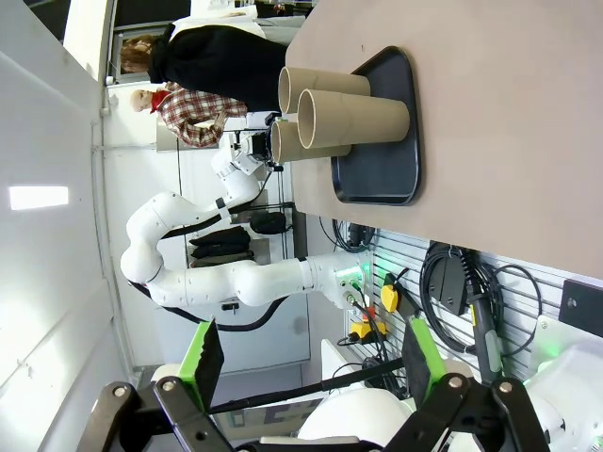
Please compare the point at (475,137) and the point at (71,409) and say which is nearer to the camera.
point at (475,137)

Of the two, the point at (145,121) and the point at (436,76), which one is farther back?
point at (145,121)

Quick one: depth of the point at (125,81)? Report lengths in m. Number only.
3.91

